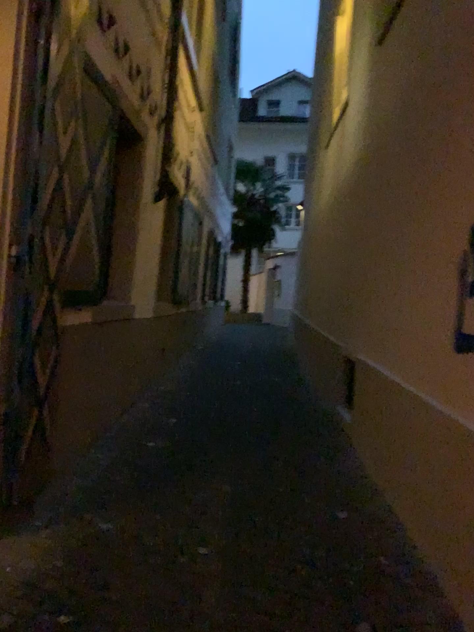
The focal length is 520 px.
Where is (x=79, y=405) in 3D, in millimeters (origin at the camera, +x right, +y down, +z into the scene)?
(-1068, 651, 3555)

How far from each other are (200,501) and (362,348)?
1955 millimetres

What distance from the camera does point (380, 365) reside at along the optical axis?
3783 millimetres

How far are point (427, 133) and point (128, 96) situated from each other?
234 cm

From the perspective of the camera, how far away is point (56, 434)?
317 cm

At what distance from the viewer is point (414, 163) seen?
3.33 meters

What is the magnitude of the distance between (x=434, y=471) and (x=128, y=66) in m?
3.56

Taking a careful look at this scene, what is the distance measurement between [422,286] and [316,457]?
1.70 m

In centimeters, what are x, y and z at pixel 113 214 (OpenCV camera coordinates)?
(-106, -81, 451)

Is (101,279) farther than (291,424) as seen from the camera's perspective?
No

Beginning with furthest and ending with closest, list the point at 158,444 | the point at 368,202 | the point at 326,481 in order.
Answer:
the point at 368,202
the point at 158,444
the point at 326,481

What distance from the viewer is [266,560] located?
2.55 metres

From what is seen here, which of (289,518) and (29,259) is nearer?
(29,259)

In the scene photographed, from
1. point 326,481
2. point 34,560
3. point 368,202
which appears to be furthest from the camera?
point 368,202

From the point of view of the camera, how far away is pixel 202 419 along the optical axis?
494 centimetres

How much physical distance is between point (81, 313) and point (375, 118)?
302cm

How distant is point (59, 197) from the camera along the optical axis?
2615 mm

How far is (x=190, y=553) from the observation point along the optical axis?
2.59 meters

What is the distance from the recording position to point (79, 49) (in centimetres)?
272

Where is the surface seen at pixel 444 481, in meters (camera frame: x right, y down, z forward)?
(0.95, 0.79, 2.39)

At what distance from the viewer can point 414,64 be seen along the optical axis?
3.46 metres

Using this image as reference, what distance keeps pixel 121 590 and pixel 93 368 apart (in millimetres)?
1851

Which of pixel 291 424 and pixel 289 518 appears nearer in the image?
pixel 289 518
